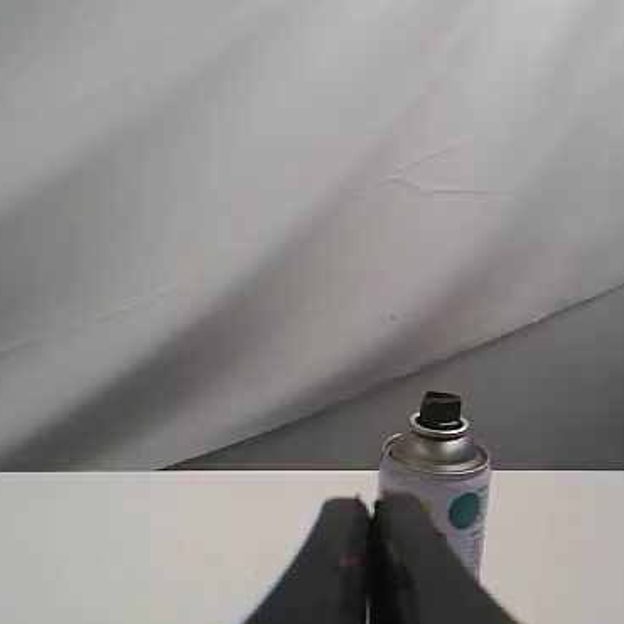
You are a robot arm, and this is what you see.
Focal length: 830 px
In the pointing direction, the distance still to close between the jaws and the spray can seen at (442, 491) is 26.8 cm.
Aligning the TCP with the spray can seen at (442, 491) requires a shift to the right.
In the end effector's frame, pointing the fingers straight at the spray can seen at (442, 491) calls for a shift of 3.8 cm right and 13.3 cm down.
